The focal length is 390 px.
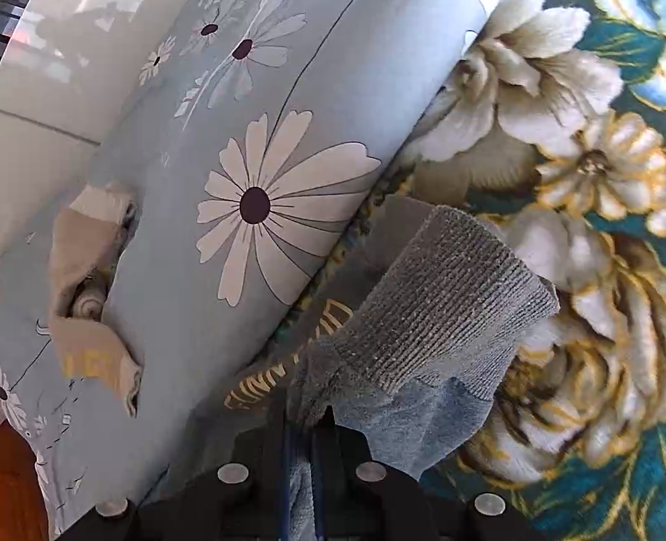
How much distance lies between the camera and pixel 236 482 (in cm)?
7.1

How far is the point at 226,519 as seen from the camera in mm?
64

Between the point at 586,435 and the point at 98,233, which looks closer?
the point at 586,435

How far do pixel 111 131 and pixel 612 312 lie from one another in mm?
1240

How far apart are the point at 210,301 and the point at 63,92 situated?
135.7 cm

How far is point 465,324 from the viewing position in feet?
0.357

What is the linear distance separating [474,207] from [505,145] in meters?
0.055

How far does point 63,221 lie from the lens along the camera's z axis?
595 millimetres

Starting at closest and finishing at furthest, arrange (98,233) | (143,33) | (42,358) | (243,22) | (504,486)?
(504,486) < (243,22) < (98,233) < (42,358) < (143,33)

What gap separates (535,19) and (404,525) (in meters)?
0.356

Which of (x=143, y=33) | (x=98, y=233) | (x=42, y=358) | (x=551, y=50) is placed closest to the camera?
(x=551, y=50)

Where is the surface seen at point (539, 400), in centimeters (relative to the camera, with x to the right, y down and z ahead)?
(12.4, 7.4, 19.7)

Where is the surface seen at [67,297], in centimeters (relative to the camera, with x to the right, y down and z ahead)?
(-49.4, 4.3, 60.0)

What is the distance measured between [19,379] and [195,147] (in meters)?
0.874

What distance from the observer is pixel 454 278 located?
0.111 m

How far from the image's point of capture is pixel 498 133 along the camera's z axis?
257 millimetres

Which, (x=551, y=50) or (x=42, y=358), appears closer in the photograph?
(x=551, y=50)

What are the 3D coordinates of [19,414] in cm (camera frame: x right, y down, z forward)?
(-91.9, 41.7, 80.2)

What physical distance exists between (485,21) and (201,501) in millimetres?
367

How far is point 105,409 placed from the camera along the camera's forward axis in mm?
549

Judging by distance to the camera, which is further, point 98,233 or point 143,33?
point 143,33

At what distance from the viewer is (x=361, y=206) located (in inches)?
12.87

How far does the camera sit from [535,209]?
9.01 inches
